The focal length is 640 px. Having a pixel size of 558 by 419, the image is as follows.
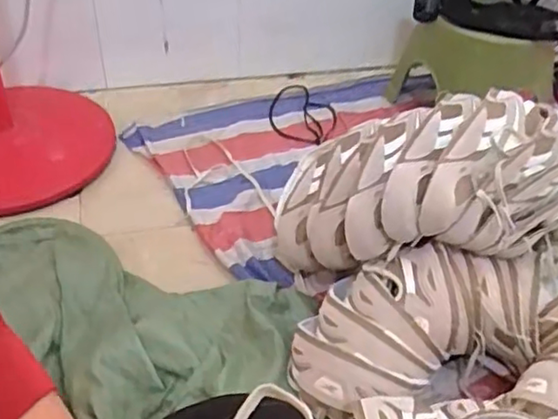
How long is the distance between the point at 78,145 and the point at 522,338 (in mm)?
988

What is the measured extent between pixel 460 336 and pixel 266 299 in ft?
0.86

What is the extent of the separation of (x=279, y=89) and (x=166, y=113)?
32.5 centimetres

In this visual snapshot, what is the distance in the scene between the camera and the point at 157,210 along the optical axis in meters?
1.19

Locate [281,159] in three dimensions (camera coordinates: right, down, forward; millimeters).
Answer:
(5, -103, 1347)

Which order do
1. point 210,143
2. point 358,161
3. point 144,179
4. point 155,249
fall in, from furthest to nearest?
point 210,143, point 144,179, point 155,249, point 358,161

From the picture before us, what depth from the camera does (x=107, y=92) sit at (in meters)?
1.62

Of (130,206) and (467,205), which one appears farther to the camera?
(130,206)

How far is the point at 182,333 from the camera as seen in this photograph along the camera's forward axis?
0.88 meters

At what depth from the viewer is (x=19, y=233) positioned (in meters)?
1.12

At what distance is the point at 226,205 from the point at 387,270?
1.467 ft

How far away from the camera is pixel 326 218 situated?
2.852 ft

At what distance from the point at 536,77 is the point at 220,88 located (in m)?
0.74

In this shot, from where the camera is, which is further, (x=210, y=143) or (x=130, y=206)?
(x=210, y=143)

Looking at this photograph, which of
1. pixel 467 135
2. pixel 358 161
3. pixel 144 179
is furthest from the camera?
pixel 144 179

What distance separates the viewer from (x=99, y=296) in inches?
39.16

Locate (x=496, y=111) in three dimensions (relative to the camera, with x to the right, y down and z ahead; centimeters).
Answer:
(26.5, -11.8, 79.1)

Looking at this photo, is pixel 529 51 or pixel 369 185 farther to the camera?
pixel 529 51

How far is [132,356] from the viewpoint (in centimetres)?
86.9

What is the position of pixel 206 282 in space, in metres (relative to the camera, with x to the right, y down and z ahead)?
(-0.123, 0.124, 1.079)

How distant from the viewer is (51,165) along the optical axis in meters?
1.37

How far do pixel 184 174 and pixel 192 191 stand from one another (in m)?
0.06

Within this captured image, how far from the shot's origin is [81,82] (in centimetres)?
167.3
